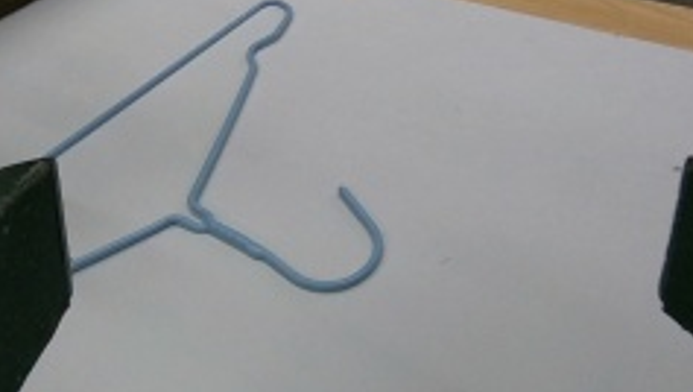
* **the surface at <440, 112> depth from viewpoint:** 360 millimeters.
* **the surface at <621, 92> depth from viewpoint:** 363 millimeters.
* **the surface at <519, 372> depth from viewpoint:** 246 millimeters.
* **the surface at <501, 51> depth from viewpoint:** 399 millimeters.
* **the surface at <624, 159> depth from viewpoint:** 325 millimeters.
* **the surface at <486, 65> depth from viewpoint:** 390 millimeters.
